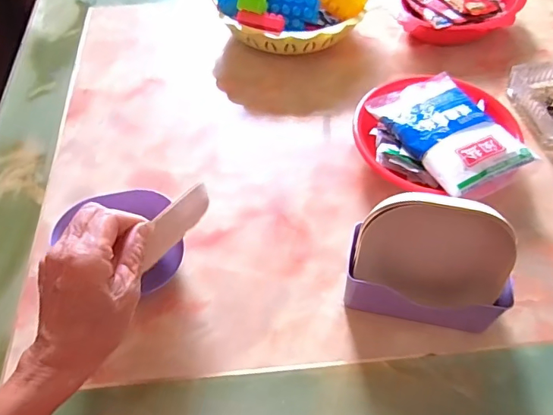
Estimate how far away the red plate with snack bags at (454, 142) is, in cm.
55.0
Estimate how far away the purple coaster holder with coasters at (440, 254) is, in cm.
42.5
